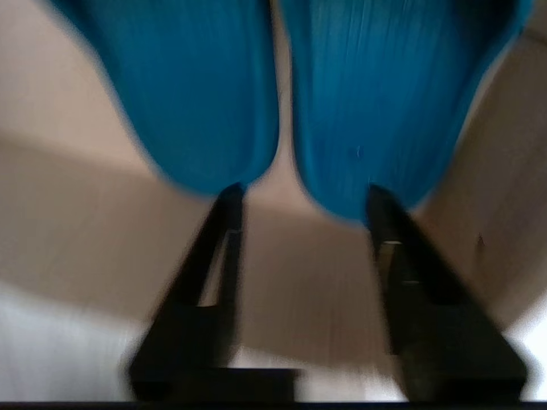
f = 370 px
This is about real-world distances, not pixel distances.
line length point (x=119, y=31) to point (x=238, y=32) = 7.1 cm
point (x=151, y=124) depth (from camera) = 24.7 cm
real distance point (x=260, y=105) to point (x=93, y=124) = 13.3 cm
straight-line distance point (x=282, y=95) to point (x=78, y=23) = 12.3 cm
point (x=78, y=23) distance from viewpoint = 20.4 cm
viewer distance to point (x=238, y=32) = 20.6 cm
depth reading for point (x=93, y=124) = 27.1 cm
